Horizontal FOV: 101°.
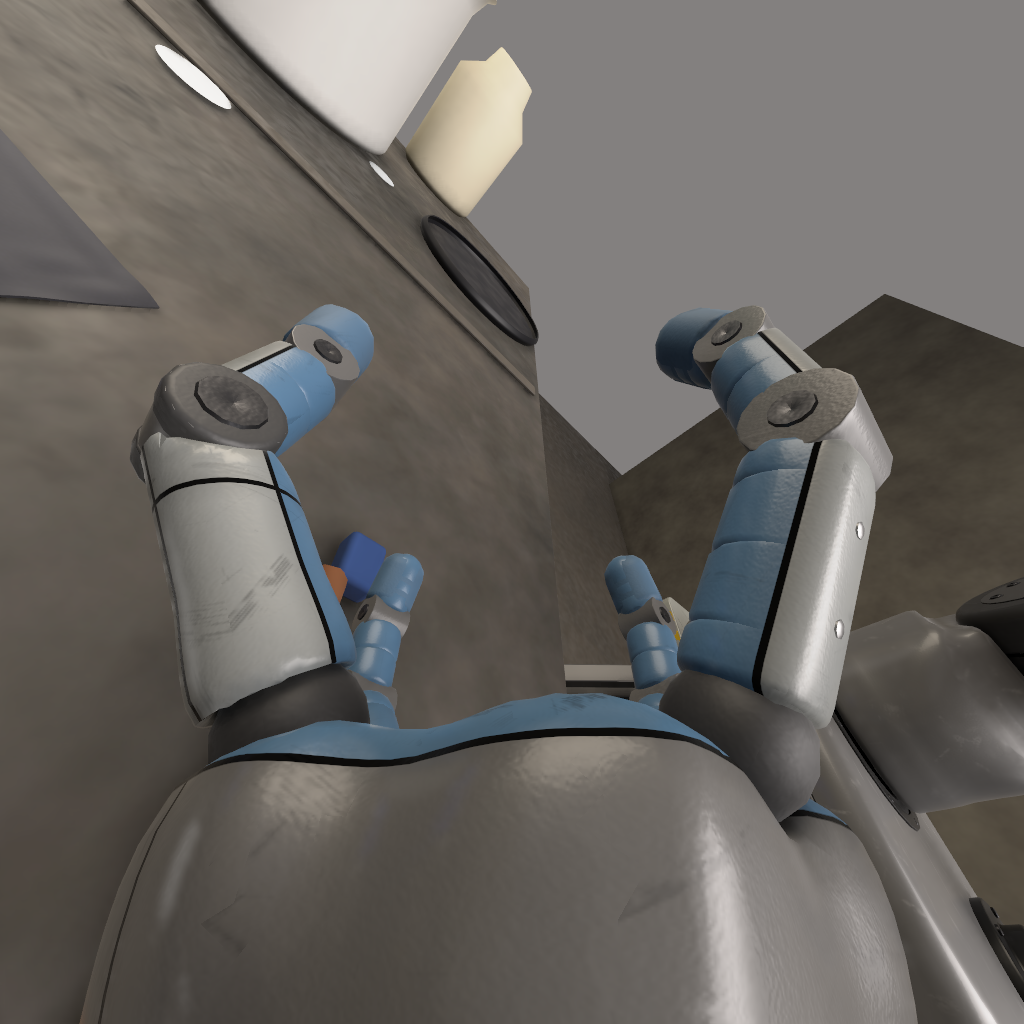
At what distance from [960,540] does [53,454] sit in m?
2.60

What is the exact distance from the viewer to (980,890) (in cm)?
126.3

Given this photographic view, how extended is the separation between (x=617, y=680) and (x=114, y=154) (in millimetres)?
624

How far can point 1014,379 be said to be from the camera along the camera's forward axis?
1931mm

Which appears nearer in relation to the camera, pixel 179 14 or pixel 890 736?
pixel 890 736

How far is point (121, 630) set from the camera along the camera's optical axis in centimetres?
15.7

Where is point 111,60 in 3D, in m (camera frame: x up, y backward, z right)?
(0.381, -0.354, -0.338)

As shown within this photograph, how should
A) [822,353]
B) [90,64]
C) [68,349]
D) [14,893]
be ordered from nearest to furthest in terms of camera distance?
1. [14,893]
2. [68,349]
3. [90,64]
4. [822,353]

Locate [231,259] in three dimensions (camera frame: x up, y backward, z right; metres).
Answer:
(0.196, -0.325, -0.217)

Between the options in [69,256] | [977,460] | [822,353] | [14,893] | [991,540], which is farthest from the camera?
[822,353]

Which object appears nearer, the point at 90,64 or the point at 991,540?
the point at 90,64

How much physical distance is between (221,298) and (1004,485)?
8.807 feet

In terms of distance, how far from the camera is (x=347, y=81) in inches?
25.25

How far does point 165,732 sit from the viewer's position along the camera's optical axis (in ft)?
0.49

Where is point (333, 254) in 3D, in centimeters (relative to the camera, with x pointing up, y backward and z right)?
(28.1, -45.7, -19.5)

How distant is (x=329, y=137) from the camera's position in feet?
2.21

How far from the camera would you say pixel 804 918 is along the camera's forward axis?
0.03 metres

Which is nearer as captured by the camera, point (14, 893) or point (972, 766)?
point (14, 893)

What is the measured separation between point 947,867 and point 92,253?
700mm

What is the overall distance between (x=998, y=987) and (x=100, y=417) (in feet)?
1.81

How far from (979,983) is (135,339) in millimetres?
546

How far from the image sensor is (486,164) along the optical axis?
3.310ft

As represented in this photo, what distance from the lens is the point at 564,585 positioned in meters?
2.13
